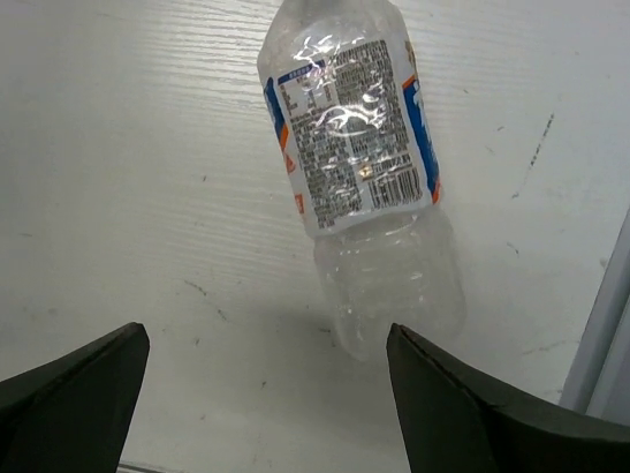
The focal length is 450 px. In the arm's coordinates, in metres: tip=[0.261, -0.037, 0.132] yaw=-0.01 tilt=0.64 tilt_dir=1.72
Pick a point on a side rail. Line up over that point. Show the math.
Side rail: at (620, 313)
Where the gripper would land: (300, 259)
Error right in the image ≈ 0.187 m
Error up in the image ≈ -0.026 m
Image right, in the arm's axes = (cos(yaw), sin(yaw)) = (cos(-0.01), sin(-0.01)) = (1.000, -0.010)
Image up, in the arm's axes = (-sin(yaw), cos(yaw)) = (0.010, 1.000)
Move = error right × image right + error up × image up = 0.187 × (1.000, -0.010) + (-0.026) × (0.010, 1.000) = (0.187, -0.028) m
Target = tip + move = (0.261, -0.037) + (0.187, -0.028) = (0.448, -0.065) m
Distance to move = √(0.187² + (-0.028)²) = 0.189 m
Already lined up (within 0.02 m)? 0.189 ≥ 0.02, so no
